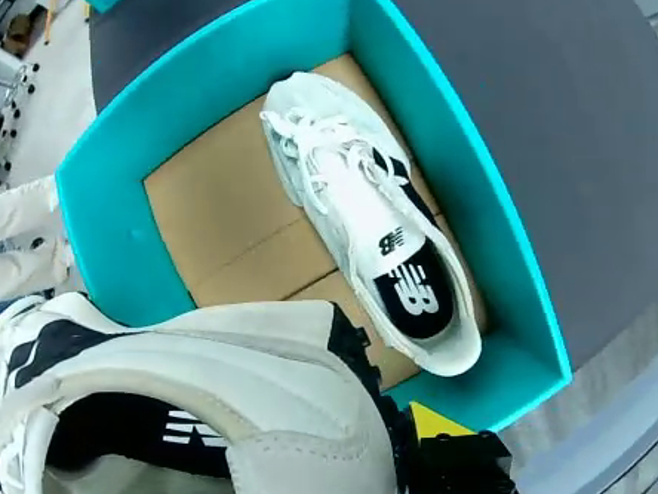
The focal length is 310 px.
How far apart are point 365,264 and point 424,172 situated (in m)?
0.14

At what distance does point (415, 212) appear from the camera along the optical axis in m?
0.21

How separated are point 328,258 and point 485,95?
0.26 meters

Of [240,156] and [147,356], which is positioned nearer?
[147,356]

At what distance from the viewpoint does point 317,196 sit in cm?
21.6

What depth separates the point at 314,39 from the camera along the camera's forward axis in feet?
0.82

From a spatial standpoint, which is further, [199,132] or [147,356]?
[199,132]

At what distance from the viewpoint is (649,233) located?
0.28 m

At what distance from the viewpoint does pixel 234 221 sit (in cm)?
32.1

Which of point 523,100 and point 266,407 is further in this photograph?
point 523,100

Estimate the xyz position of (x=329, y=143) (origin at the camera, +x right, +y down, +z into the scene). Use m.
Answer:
(-0.001, -0.076, 0.223)

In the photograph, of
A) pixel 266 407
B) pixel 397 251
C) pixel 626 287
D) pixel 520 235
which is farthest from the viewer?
pixel 626 287

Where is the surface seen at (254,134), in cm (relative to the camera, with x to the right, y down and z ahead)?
(-8.3, -12.1, 31.5)

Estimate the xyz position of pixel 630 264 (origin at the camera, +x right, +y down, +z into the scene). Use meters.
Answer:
(0.420, 0.009, 0.288)

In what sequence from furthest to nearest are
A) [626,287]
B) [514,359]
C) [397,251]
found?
[626,287] → [514,359] → [397,251]

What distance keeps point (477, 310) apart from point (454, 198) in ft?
0.44

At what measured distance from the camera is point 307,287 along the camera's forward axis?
1.051 ft

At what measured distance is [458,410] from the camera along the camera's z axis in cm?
22.1

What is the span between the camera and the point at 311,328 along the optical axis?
113 mm

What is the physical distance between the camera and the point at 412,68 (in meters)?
0.19

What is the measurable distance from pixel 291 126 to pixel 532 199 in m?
0.27

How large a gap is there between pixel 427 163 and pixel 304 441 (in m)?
0.27

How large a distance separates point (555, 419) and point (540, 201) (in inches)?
12.21
